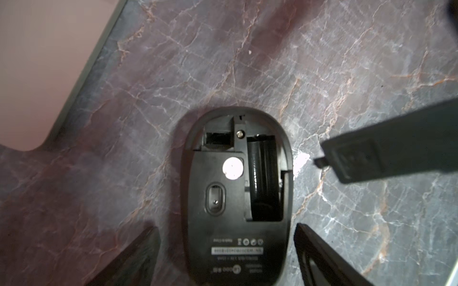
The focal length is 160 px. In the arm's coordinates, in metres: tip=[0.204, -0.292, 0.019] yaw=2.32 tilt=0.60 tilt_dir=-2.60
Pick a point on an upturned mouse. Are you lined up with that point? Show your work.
Upturned mouse: pixel (235, 188)
Spot straight below the gripper: (227, 232)
Offset right in the picture: about 0.001 m
Offset up in the picture: about 0.028 m
Picture right, in the arm's axes = (cos(yaw), sin(yaw)) = (cos(2.32), sin(2.32)) = (-0.681, 0.732)
Picture up, in the arm's axes = (-sin(yaw), cos(yaw)) = (-0.732, -0.681)
Move = offset right * picture right + offset up * picture up = 0.001 * (-0.681, 0.732) + 0.028 * (-0.732, -0.681) = (-0.021, -0.018) m
Target = tip + move = (0.204, -0.292) + (-0.021, -0.018) = (0.183, -0.310) m
Length of the move = sqrt((-0.021)^2 + (-0.018)^2) = 0.028 m
Lined up (within 0.02 m)? 0.028 >= 0.02, so no
